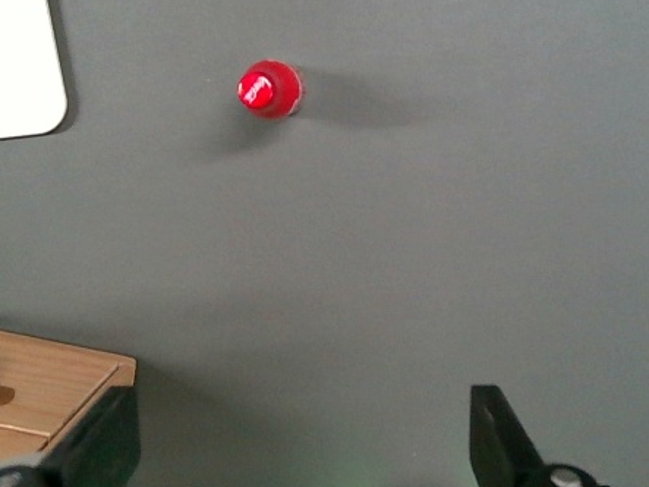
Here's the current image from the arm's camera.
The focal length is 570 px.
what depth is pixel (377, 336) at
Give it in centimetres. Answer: roughly 65.0 centimetres
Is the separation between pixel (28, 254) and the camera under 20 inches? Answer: no
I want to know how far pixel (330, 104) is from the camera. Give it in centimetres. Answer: roughly 58.5 centimetres
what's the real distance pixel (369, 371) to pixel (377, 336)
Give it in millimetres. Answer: roughly 44 millimetres
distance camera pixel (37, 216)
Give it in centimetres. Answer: roughly 62.5 centimetres
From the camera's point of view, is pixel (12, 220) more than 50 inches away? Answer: no
